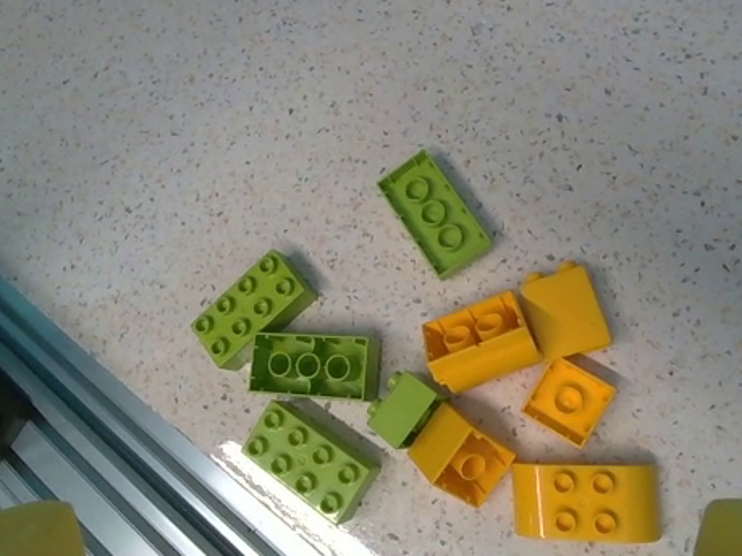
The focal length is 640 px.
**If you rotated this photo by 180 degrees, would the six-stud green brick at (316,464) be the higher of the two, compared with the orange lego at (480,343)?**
yes

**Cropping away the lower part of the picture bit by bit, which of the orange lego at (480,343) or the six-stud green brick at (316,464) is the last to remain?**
the orange lego

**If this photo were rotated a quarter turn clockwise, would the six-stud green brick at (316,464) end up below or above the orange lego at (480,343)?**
above

